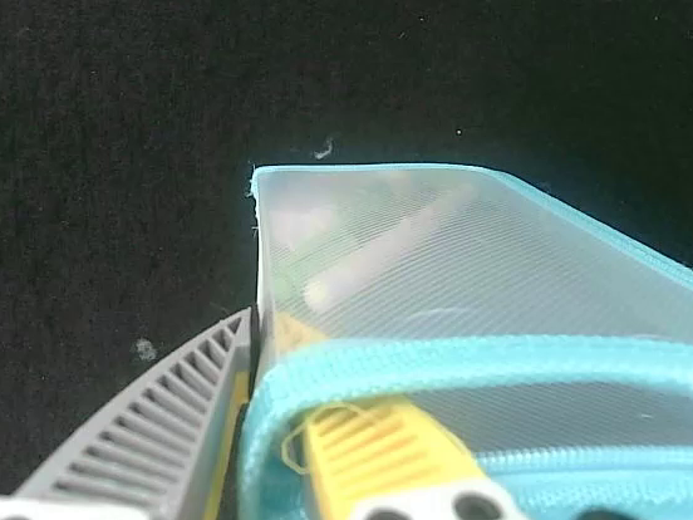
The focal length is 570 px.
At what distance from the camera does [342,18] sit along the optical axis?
0.966 ft

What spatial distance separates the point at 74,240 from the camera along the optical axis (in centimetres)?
27.8

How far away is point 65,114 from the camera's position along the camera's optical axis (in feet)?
0.93

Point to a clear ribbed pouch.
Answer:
(468, 264)

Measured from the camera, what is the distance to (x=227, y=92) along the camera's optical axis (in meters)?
0.29

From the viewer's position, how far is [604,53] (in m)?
0.30

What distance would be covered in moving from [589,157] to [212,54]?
7.84 inches

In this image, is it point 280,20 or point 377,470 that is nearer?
point 377,470

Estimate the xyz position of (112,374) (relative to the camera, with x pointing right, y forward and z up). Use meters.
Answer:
(-0.113, 0.274, -0.056)

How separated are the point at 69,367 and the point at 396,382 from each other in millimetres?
226

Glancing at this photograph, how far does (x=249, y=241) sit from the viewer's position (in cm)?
28.2

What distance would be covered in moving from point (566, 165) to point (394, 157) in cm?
8.7

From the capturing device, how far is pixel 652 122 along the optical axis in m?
0.30

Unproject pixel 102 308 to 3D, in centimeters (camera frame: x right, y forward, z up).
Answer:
(-12.0, 27.6, -2.4)

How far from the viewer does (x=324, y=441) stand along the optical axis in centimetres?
9.1

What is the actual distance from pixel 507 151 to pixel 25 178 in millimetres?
244

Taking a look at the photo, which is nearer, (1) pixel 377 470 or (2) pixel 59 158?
(1) pixel 377 470
